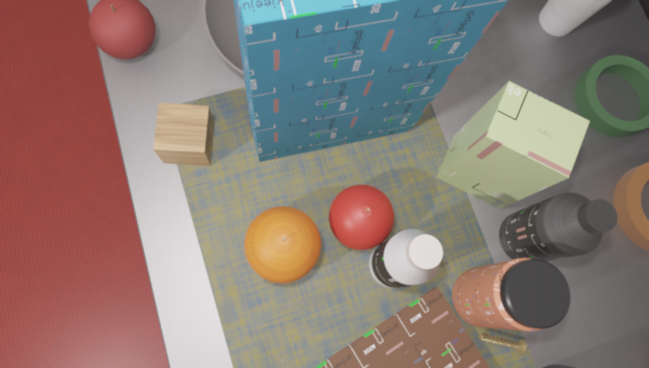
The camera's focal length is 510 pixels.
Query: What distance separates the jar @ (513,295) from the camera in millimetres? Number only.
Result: 438
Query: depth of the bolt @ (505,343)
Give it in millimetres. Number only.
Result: 551
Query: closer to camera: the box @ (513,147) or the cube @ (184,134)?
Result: box
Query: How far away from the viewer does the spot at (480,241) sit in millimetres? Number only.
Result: 587
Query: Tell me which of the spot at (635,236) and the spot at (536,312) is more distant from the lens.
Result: spot at (635,236)
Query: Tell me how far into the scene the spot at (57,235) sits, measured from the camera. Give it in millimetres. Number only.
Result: 1365
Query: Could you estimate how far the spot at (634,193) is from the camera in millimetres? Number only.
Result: 595
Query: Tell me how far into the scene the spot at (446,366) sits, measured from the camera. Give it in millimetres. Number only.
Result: 540
